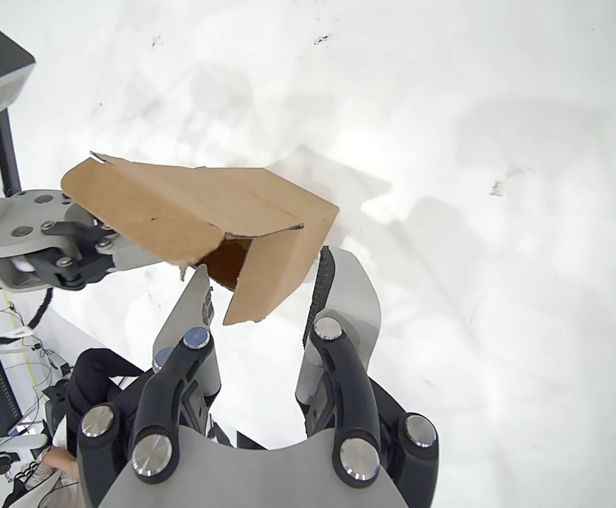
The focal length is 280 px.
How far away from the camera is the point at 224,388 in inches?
13.98

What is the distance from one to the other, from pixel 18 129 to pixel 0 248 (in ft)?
1.60

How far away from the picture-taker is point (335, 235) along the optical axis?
24.1cm

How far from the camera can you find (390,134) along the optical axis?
0.676ft

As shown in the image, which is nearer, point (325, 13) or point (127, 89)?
point (325, 13)

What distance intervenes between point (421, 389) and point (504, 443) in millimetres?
76

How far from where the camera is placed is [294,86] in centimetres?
22.1

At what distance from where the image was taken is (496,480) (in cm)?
23.9

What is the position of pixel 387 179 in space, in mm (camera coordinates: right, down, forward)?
(55, -55, 215)

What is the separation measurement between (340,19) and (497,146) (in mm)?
136

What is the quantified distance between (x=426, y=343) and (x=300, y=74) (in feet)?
0.78

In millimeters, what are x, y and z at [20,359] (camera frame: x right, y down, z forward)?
(-2965, 1091, 2334)

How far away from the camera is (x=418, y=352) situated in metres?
0.24

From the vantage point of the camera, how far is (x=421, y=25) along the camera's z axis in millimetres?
182

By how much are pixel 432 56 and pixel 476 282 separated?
0.15m

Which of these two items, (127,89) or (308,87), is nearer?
(308,87)

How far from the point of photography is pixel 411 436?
0.224ft

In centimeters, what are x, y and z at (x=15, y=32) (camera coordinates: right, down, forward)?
(-44.5, -34.8, 34.3)

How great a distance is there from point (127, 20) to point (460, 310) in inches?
16.51

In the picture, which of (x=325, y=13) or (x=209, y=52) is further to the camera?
(x=209, y=52)

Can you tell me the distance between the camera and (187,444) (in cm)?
5.5

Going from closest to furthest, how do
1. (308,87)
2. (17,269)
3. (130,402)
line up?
(130,402), (17,269), (308,87)

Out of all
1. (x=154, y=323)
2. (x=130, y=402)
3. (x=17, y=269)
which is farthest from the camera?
(x=154, y=323)
